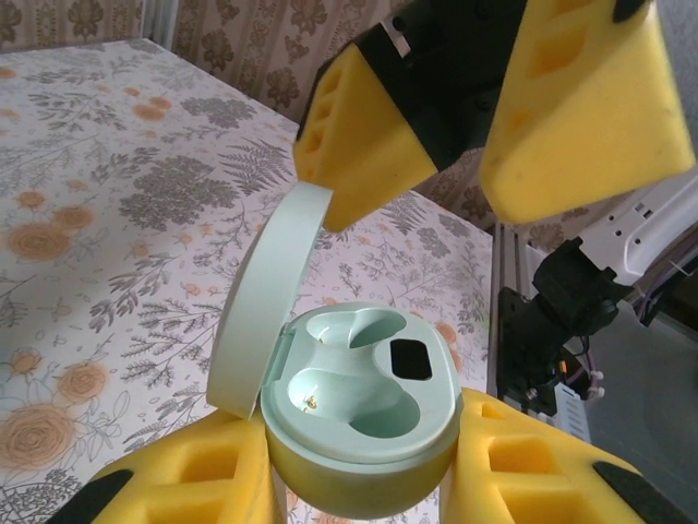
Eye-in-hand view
Question: From the case @ 360,405, how far is the surface at 653,195?
Answer: 44.0 cm

Question: Quick one: how much further out is the surface at 92,117 than the surface at 653,195?
Answer: 10.9 cm

Question: From the camera, how far is the case @ 360,405?
Answer: 8.1 cm

Question: What's the camera depth reading for the surface at 265,205?
Answer: 52.8 cm

Question: Is the surface at 343,191 in excess of 6.3 cm from the lens? Answer yes or no.
Answer: yes

